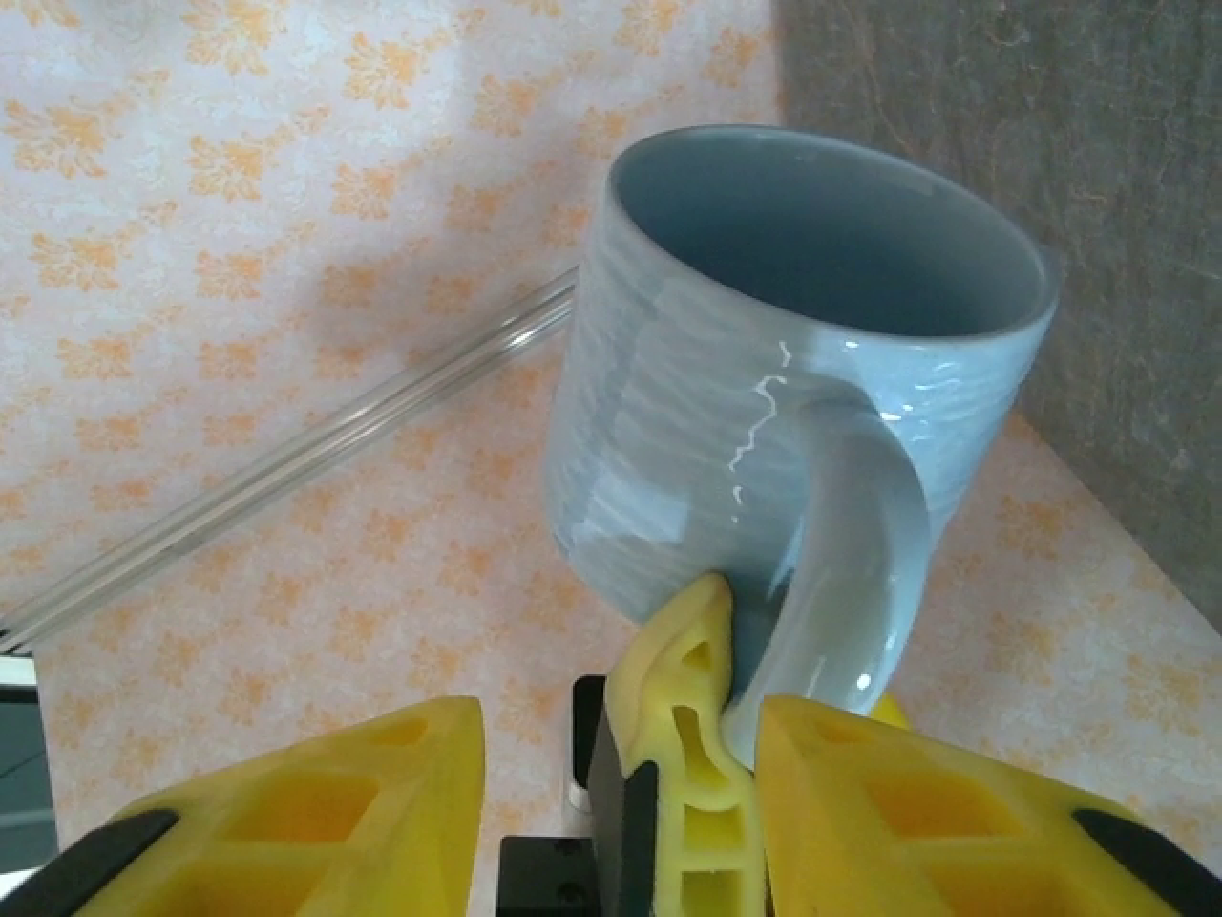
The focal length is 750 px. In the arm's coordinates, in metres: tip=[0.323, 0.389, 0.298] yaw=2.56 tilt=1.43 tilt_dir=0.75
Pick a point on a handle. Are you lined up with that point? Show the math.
Handle: pixel (850, 554)
Going straight down, the gripper lands: right of the image
Error right in the image ≈ -0.001 m
Error up in the image ≈ -0.011 m
Image right, in the arm's axes = (cos(yaw), sin(yaw)) = (cos(2.56), sin(2.56)) = (-0.836, 0.549)
Image up, in the arm's axes = (-sin(yaw), cos(yaw)) = (-0.549, -0.836)
Move = error right × image right + error up × image up = -0.001 × (-0.836, 0.549) + (-0.011) × (-0.549, -0.836) = (0.007, 0.009) m
New position = tip + move = (0.323, 0.389) + (0.007, 0.009) = (0.330, 0.398) m
Distance to move = √(0.007² + 0.009²) = 0.011 m
Lined up (within 0.02 m)? 0.011 < 0.02, so yes
